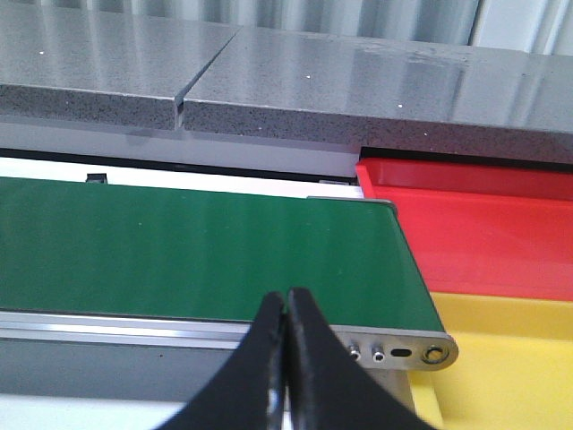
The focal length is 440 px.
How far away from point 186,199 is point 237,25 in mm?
772

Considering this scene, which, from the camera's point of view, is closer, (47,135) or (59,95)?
(59,95)

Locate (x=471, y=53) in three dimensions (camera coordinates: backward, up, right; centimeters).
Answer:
(-94.5, 32.1, 39.9)

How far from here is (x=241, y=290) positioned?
272 millimetres

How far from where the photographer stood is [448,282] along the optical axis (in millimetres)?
401

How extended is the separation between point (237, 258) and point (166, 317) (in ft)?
0.221

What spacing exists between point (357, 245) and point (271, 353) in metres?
0.249

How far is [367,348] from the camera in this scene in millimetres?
250

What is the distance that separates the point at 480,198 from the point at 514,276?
0.512 ft

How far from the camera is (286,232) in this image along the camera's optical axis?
33.2 cm

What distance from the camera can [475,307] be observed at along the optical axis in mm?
342

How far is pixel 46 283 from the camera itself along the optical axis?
26.4 centimetres

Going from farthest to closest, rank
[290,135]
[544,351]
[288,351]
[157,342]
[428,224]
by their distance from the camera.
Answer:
[290,135] > [428,224] > [544,351] > [157,342] > [288,351]

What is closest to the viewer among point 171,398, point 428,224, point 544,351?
point 171,398

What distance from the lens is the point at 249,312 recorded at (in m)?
0.256

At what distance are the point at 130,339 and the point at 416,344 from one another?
0.530 ft

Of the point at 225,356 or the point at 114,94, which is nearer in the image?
the point at 225,356

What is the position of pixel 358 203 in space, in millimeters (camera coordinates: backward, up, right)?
(-379, 1, 64)

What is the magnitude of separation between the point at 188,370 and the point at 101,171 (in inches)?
13.77

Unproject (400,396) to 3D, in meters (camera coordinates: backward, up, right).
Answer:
(-0.277, -0.120, 0.073)

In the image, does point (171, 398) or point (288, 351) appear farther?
point (171, 398)

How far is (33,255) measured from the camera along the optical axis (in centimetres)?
28.5

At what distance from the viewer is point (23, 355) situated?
0.258 meters
